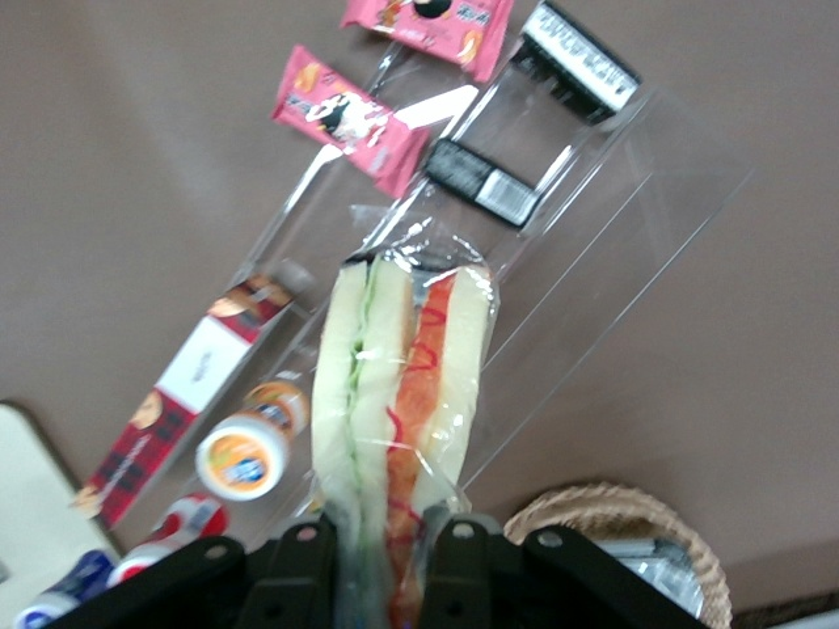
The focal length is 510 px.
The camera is forty-six centimetres above the table.
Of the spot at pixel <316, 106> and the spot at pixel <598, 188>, the spot at pixel <598, 188> is lower.
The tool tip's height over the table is thirty-three centimetres.
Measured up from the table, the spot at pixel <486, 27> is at six centimetres.
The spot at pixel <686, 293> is zero centimetres above the table.
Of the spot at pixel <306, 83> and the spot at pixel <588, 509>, the spot at pixel <306, 83> is higher.
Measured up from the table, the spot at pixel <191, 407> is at eleven centimetres.
